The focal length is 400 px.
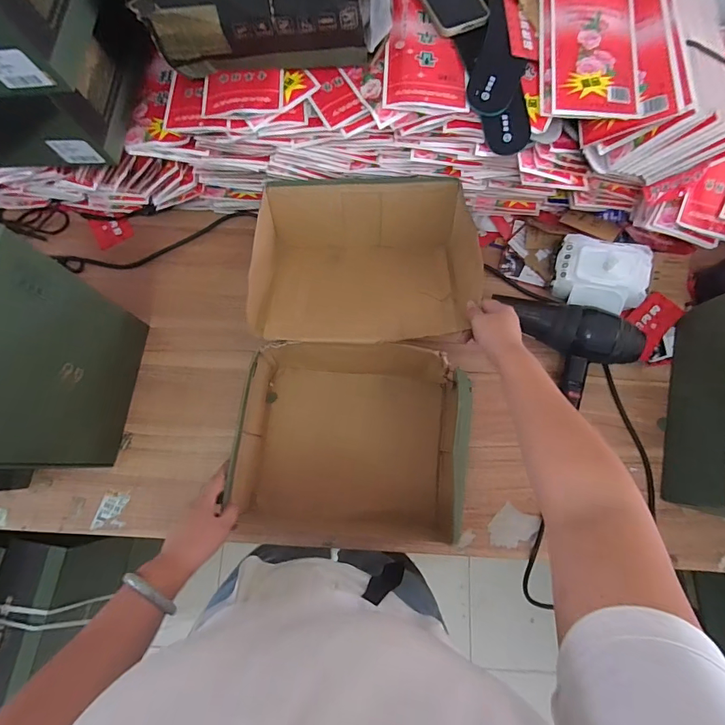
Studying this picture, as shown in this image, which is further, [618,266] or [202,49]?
[618,266]

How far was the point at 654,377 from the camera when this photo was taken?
683 millimetres

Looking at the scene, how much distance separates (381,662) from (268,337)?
44.5cm

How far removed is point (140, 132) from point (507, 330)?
643mm

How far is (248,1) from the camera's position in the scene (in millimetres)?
493

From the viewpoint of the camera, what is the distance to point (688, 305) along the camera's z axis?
2.318 ft

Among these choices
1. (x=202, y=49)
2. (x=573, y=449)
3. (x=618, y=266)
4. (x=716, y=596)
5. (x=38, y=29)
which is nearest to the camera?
(x=573, y=449)

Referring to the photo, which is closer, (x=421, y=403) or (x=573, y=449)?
(x=573, y=449)

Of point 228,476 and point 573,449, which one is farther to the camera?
point 228,476

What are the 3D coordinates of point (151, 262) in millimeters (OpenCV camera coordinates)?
(-404, -192, 775)

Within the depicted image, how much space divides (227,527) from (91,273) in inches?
22.52

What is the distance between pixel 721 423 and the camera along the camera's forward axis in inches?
21.80

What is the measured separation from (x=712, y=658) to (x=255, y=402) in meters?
0.571

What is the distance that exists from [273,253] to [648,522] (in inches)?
25.74

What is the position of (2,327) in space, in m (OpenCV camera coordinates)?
(-0.398, -0.039, 0.447)

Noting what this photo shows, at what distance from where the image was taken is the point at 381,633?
274mm

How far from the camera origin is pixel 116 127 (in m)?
0.625

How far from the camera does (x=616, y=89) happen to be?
549 mm

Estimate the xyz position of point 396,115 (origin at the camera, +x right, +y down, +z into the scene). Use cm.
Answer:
(4.7, -34.2, 56.1)

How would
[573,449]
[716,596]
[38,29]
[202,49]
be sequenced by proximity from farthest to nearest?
[716,596], [202,49], [38,29], [573,449]

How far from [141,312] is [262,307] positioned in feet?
0.890

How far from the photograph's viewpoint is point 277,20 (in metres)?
0.508

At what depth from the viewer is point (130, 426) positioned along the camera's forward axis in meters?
0.690
